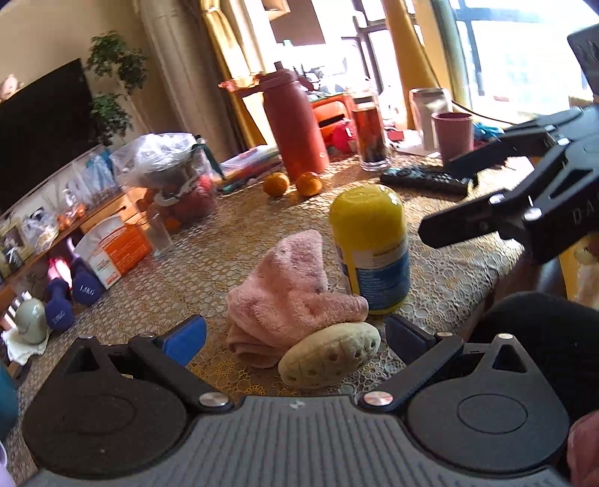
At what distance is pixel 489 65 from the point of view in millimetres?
1617

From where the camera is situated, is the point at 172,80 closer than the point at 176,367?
No

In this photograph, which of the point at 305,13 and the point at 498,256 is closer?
the point at 498,256

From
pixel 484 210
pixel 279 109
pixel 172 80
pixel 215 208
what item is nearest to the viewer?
pixel 484 210

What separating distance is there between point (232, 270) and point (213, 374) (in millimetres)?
165

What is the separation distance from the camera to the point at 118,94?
1.33m

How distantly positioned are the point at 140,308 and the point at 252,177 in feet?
1.43

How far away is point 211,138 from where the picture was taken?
5.447ft

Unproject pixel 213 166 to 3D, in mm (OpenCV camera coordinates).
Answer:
(-165, -167, 527)

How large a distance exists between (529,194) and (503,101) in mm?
2530

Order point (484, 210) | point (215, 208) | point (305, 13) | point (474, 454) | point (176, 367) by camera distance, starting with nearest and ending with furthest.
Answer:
point (474, 454) → point (176, 367) → point (484, 210) → point (215, 208) → point (305, 13)

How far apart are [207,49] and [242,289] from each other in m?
1.76

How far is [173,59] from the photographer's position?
1340 millimetres

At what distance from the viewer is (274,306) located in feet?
0.68

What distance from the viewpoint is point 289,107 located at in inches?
19.98

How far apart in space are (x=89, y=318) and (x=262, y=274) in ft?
1.23

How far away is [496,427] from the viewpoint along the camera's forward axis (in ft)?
0.13

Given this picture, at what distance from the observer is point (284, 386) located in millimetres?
213

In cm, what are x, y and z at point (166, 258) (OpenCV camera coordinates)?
(-23.7, 1.6, 47.4)

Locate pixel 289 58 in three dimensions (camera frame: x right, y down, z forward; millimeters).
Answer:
(-46, -1387, 1690)

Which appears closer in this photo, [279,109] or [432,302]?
[432,302]

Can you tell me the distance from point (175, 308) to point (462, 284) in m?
0.34

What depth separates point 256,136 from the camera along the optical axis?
5.209ft
